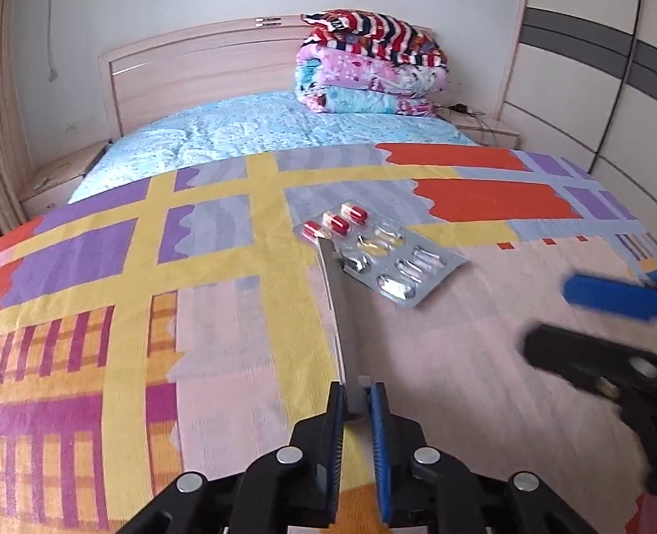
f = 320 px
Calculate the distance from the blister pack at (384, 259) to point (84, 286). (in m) 0.191m
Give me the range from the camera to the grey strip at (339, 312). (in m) 0.152m
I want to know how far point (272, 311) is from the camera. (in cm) 15.6cm
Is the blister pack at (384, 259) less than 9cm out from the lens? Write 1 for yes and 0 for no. 0
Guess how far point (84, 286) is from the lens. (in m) 0.165m
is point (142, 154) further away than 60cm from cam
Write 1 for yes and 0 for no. 1
